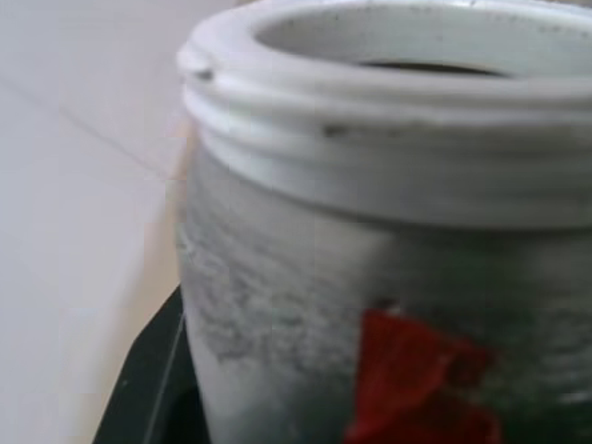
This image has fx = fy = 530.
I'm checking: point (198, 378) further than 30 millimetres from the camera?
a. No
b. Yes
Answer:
b. Yes
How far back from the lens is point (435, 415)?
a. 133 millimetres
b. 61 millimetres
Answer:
b. 61 millimetres
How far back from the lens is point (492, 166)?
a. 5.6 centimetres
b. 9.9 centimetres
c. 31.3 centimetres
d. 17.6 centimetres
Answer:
b. 9.9 centimetres
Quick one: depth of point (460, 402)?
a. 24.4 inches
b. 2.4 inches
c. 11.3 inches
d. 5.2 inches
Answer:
b. 2.4 inches
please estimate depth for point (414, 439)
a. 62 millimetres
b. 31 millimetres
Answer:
a. 62 millimetres
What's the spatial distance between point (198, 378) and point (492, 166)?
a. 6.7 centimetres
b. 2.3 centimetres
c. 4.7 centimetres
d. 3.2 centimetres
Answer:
a. 6.7 centimetres
